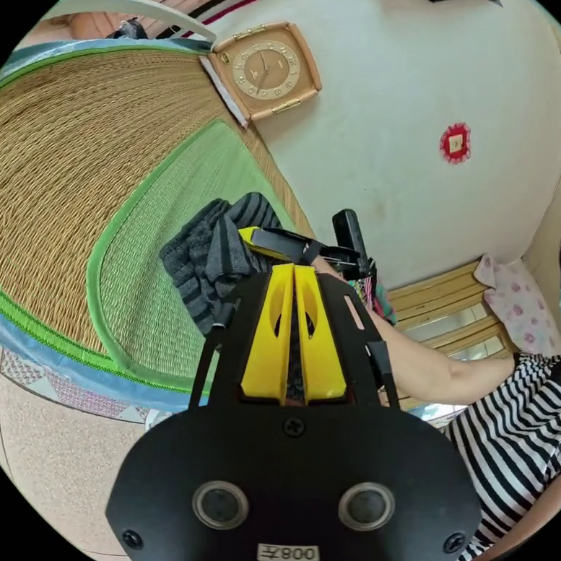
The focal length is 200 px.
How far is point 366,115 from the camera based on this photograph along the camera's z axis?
2.328 feet

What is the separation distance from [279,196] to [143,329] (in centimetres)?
78.5

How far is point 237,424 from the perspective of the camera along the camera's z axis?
0.161 feet

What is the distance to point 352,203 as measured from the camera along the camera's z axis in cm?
114.3

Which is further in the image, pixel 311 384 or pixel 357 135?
pixel 357 135

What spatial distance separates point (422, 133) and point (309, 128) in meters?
0.615

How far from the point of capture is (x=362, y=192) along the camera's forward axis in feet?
3.514

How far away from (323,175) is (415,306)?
154.6 cm

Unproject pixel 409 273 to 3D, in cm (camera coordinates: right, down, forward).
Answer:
(124.5, -6.5, 172.1)

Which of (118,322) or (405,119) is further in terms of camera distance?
(405,119)

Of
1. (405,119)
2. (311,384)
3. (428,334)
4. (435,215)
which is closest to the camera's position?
(311,384)

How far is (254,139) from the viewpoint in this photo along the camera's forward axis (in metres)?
0.749

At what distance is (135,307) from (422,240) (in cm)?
177.9

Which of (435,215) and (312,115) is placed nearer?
(312,115)

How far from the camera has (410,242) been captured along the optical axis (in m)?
1.392

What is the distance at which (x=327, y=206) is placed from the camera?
1167mm

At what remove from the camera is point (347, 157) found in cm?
90.1

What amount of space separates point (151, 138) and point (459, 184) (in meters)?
1.603

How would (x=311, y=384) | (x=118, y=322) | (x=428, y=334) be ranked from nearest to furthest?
(x=311, y=384) → (x=118, y=322) → (x=428, y=334)

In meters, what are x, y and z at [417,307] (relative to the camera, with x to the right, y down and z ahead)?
(1.333, 0.278, 1.688)

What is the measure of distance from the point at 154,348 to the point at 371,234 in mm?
1455

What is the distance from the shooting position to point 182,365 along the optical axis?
0.231 m

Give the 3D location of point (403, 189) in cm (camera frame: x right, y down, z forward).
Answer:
(74.4, -55.7, 102.0)
